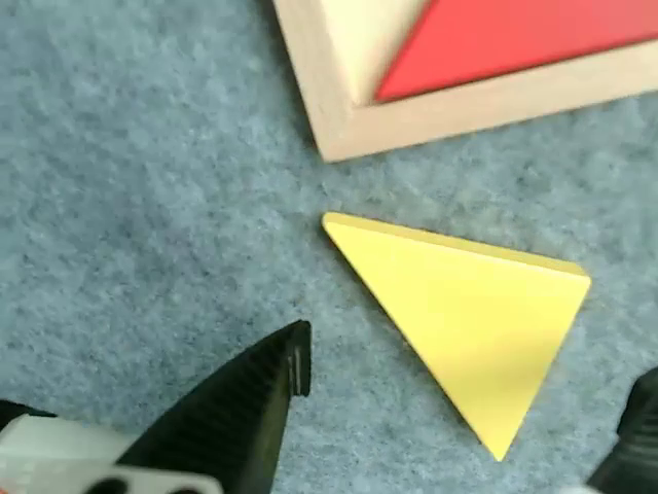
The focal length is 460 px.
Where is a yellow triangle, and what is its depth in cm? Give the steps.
Position in the image: (485, 313)
Opposite edges: (408, 340), (526, 253)
Size in pixels = sqrt((526 - 408)^2 + (340 - 253)^2) = 147 px
True size ≈ 3.8 cm
Distance from the camera = focal length * true size / size in pixels = 460 * 3.8 / 147 = 11.9 cm
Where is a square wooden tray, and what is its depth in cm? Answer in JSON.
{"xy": [343, 43], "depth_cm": 10.0}
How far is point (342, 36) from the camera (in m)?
0.100
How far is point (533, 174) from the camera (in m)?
0.112
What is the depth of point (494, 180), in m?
0.113
